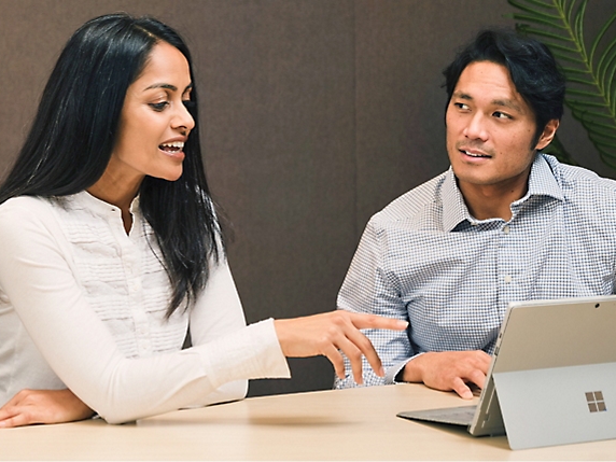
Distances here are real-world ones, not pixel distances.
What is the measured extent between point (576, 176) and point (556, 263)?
0.79 ft

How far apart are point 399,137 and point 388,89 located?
18 cm

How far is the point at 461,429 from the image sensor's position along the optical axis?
1.57 metres

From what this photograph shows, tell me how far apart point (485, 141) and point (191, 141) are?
72 cm

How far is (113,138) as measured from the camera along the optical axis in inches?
75.8

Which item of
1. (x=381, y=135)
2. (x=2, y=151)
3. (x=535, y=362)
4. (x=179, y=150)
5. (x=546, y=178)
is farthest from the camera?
(x=381, y=135)

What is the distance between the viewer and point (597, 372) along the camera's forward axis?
5.14 ft

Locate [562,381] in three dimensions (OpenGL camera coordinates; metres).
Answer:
(0.37, -0.22, -1.53)

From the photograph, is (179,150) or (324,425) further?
(179,150)

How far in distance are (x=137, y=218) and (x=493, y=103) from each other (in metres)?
0.91

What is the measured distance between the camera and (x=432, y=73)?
3803mm

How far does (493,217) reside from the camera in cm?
248

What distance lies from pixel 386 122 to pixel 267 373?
225 cm

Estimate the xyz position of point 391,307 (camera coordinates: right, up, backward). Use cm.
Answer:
(19, -18, -240)

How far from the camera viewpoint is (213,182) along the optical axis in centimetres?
354

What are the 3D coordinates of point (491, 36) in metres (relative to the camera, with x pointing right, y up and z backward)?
(0.45, 0.47, -2.53)

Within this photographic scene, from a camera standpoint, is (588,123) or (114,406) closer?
(114,406)

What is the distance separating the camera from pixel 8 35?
320 centimetres

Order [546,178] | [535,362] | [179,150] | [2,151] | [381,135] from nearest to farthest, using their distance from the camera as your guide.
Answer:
[535,362]
[179,150]
[546,178]
[2,151]
[381,135]

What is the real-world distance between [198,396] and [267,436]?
0.54 feet

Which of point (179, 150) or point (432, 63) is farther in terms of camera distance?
point (432, 63)

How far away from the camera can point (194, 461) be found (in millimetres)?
1368

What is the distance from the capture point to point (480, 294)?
2.35 meters
